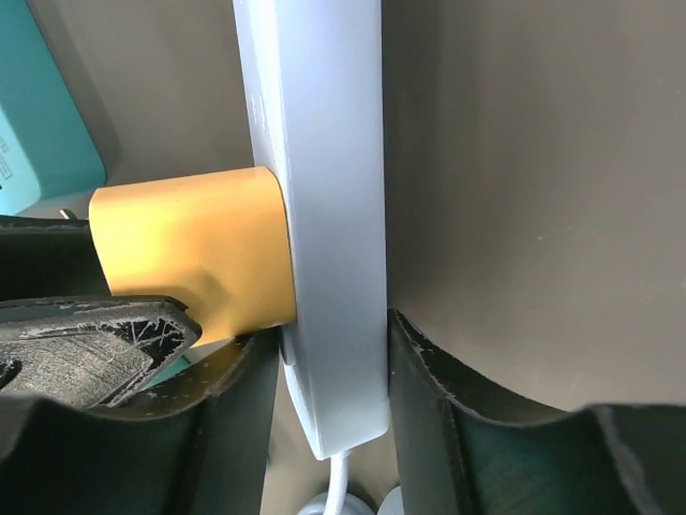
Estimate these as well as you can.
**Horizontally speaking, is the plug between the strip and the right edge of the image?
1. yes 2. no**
2

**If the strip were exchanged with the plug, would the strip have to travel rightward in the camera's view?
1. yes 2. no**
2

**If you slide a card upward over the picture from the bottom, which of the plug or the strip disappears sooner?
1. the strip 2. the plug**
2

